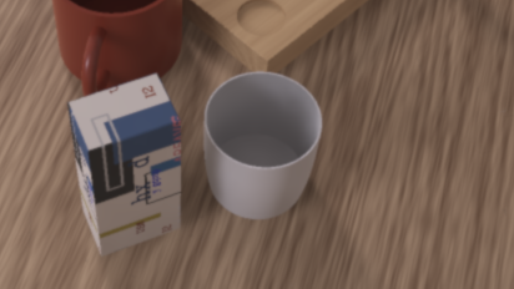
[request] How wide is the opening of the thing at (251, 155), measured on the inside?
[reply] 7.0 cm
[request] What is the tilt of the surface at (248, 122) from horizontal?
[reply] 84 deg
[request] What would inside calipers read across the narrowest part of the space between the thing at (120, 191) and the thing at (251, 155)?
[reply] 2.6 cm
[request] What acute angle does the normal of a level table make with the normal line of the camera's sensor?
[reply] 33 deg
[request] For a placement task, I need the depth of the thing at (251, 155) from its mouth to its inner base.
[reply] 6.6 cm
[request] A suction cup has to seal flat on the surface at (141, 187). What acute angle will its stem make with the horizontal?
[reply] 0 deg
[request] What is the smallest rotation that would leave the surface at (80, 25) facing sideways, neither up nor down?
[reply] 0 deg
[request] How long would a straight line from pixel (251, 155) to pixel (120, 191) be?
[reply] 12.8 cm
